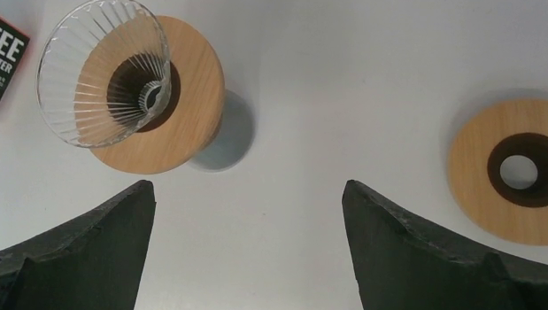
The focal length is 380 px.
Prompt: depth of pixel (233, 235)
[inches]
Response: Roughly 15.5in.

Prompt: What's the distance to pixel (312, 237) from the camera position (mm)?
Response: Roughly 375mm.

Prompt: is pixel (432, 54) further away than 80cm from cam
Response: No.

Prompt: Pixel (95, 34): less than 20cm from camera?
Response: No.

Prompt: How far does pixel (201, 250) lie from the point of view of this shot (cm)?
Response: Roughly 39.8cm.

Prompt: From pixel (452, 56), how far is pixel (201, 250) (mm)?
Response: Roughly 314mm.

